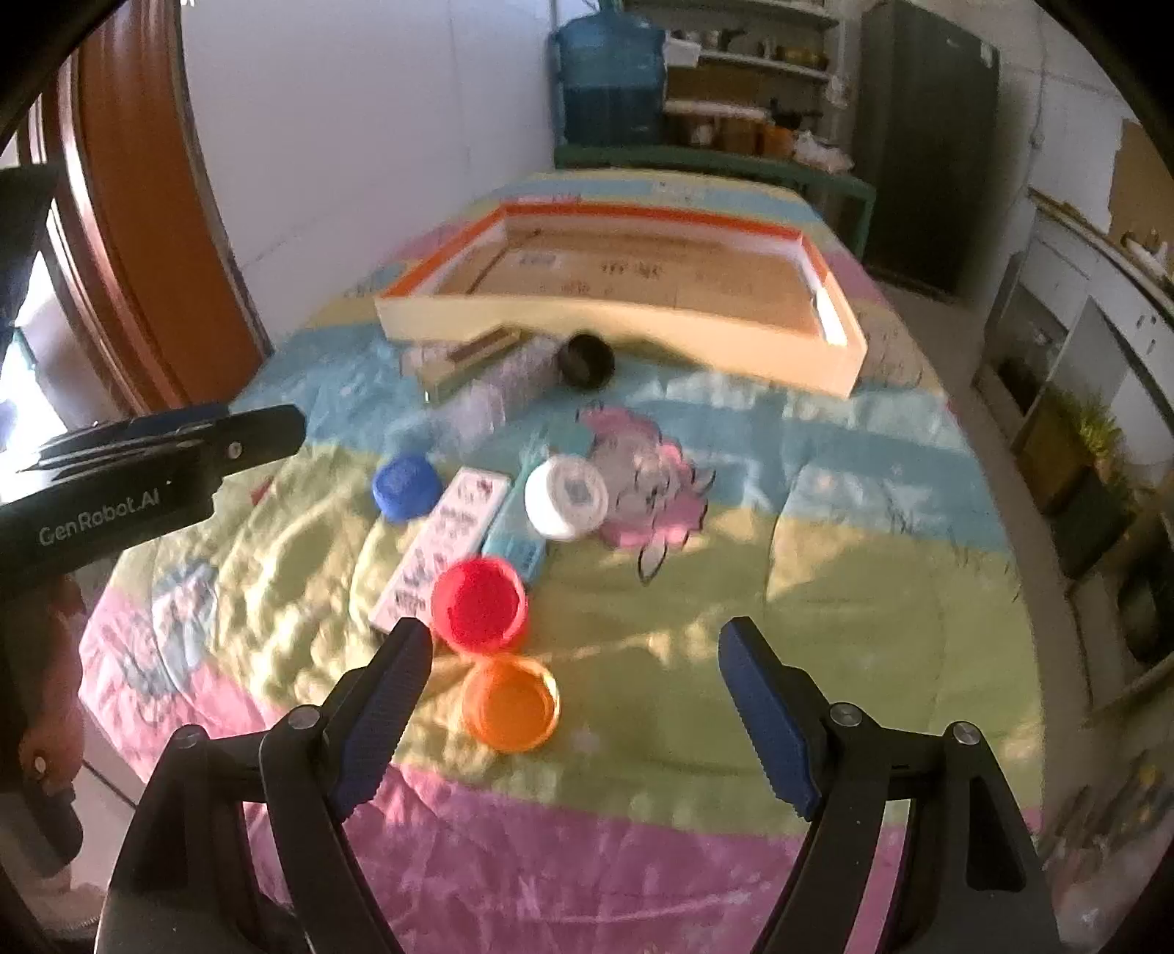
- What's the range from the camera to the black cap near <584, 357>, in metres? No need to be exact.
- roughly 0.22 m
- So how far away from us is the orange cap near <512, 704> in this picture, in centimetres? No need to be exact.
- roughly 13 cm
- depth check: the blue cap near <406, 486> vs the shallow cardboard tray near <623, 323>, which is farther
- the shallow cardboard tray
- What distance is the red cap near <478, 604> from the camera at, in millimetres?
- roughly 138 mm
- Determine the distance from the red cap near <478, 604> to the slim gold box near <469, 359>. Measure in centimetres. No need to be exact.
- roughly 14 cm
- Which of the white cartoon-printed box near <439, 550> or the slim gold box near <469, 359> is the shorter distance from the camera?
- the white cartoon-printed box
